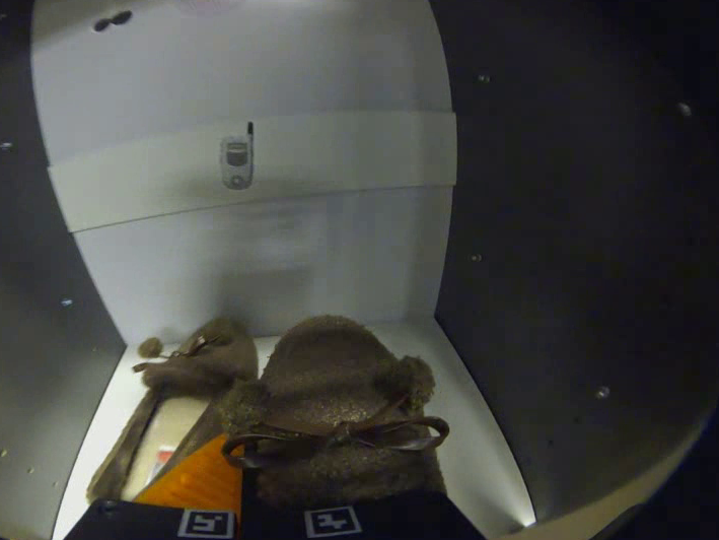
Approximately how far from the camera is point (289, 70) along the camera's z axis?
202 mm

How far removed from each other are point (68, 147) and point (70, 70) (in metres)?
0.08

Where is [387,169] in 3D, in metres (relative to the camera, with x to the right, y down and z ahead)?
(0.027, -0.094, 0.264)

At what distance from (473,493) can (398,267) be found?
0.24 metres

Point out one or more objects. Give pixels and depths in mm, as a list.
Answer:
- flip phone (236, 161): 229 mm
- white cross rail (322, 163): 249 mm
- shoe cabinet (262, 240): 272 mm

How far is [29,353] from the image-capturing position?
0.14 m

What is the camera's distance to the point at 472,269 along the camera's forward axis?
0.28 metres

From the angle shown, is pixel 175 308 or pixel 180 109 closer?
pixel 180 109

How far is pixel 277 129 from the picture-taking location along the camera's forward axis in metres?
0.22

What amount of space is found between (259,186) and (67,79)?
20.4 cm

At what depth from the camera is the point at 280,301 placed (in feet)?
1.02

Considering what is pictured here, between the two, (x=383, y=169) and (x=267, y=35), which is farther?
(x=383, y=169)

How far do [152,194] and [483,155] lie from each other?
0.26m

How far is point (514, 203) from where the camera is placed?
0.697ft

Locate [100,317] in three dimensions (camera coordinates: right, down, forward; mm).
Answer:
(-255, 54, 256)

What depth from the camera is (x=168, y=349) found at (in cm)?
30.5

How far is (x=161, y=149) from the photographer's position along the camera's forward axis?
0.21m
